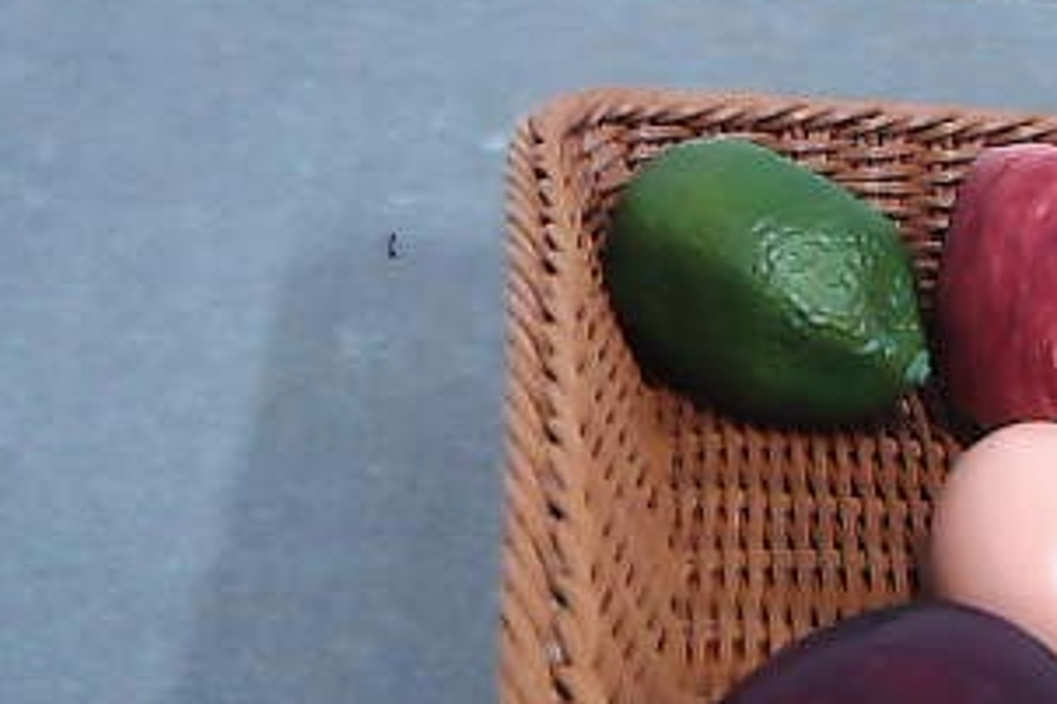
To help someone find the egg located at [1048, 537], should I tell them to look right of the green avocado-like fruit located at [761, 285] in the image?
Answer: Yes
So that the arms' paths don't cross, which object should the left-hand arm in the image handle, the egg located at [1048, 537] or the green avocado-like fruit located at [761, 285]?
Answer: The green avocado-like fruit
